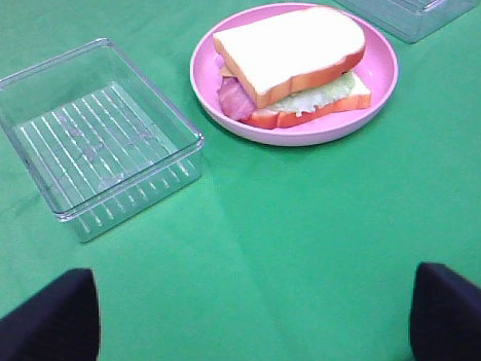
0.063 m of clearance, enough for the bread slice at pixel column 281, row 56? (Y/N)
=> N
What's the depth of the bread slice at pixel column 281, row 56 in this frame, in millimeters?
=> 482 mm
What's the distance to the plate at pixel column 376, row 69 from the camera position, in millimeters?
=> 526 mm
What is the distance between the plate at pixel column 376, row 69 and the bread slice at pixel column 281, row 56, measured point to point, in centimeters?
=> 11.0 cm
